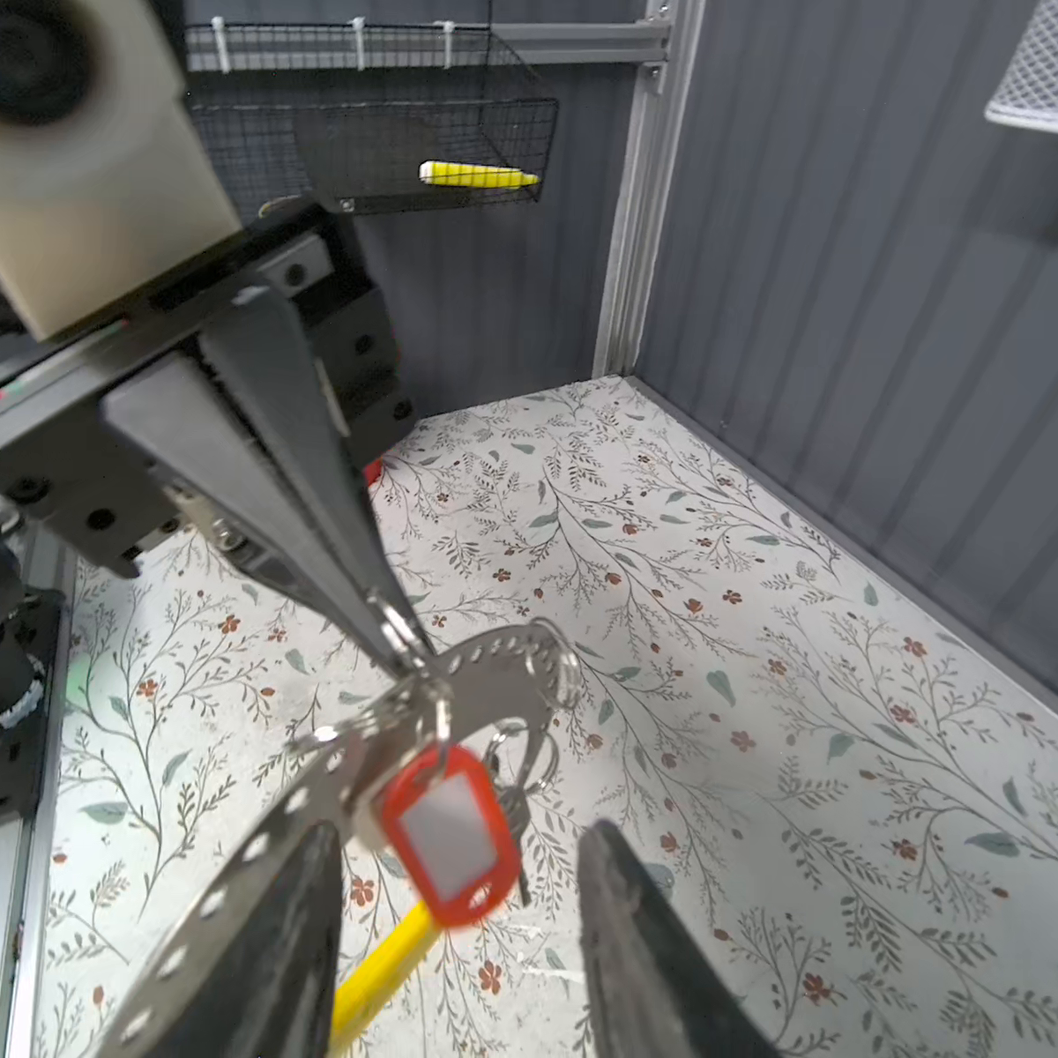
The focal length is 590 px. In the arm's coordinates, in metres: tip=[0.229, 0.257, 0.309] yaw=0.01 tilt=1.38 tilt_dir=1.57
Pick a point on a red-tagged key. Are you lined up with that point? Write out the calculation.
Red-tagged key: at (450, 843)
Spot straight below the gripper: (452, 916)
Offset right in the picture: about 0.000 m
Offset up in the picture: about 0.009 m
Picture right, in the arm's axes = (cos(yaw), sin(yaw)) = (cos(0.01), sin(0.01)) = (1.000, 0.010)
Picture up, in the arm's axes = (-sin(yaw), cos(yaw)) = (-0.010, 1.000)
Move = offset right * picture right + offset up * picture up = 0.000 * (1.000, 0.010) + 0.009 * (-0.010, 1.000) = (0.000, 0.009) m
Goal = tip + move = (0.229, 0.257) + (0.000, 0.009) = (0.229, 0.266) m
Length of the move = sqrt(0.000^2 + 0.009^2) = 0.009 m
Lined up (within 0.02 m)? 0.009 < 0.02, so yes
